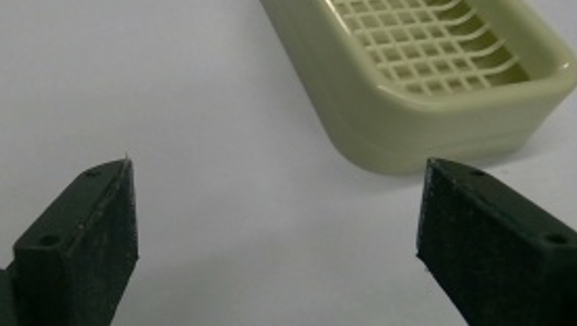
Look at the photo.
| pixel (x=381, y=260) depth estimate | 5.8 inches |
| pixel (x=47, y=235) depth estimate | 2.6 inches |
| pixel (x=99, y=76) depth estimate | 6.6 inches |
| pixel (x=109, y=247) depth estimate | 3.1 inches |
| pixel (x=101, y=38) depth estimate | 7.0 inches |
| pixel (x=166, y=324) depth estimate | 4.8 inches |
